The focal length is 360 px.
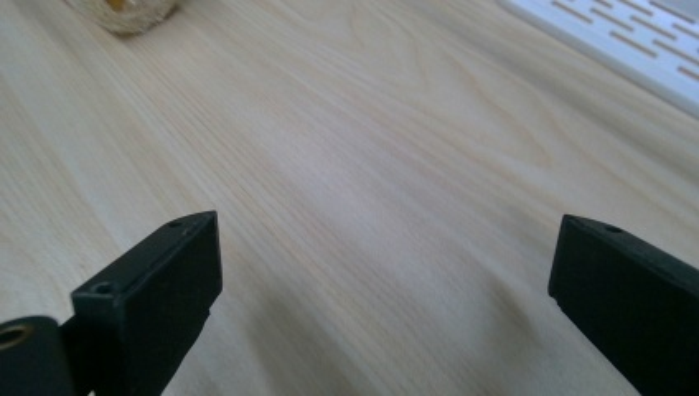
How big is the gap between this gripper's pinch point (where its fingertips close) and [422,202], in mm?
23

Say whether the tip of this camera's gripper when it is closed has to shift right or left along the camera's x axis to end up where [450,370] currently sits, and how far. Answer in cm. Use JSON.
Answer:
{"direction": "right", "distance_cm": 2.0}

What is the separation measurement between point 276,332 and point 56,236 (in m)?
0.084

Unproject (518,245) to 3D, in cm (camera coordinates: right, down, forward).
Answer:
(5.6, 1.5, 11.8)

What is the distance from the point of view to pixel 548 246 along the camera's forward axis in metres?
0.117

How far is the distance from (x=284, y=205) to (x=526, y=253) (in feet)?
0.271

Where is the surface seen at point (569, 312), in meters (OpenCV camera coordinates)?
(0.052, 0.027, 0.083)

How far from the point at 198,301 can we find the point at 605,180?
139 millimetres

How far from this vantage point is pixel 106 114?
14.7cm

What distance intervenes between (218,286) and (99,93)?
0.121 metres

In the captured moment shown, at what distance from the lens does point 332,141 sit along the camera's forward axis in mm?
139

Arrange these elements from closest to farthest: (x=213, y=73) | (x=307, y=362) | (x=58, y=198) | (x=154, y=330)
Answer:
(x=154, y=330) → (x=307, y=362) → (x=58, y=198) → (x=213, y=73)

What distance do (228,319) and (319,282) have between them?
29 mm

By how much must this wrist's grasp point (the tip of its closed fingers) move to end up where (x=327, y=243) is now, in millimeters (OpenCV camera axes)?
(-16, 6, 7)

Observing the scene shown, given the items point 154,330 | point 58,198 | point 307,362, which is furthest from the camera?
point 58,198

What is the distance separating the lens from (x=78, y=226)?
0.403 feet

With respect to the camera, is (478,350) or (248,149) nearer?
(478,350)

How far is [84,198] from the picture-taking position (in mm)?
128

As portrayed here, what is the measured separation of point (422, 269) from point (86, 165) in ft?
0.426

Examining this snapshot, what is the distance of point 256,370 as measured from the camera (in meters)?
0.101

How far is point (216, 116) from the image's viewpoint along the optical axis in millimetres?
145

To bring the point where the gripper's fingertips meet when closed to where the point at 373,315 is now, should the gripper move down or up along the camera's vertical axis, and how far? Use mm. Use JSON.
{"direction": "down", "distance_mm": 27}

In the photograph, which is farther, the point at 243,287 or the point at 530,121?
the point at 530,121

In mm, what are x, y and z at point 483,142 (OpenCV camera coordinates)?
(52, -22, 138)

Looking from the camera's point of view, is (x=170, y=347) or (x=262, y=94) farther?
(x=262, y=94)

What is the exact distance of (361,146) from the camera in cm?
13.8

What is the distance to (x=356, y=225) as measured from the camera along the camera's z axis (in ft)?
0.400
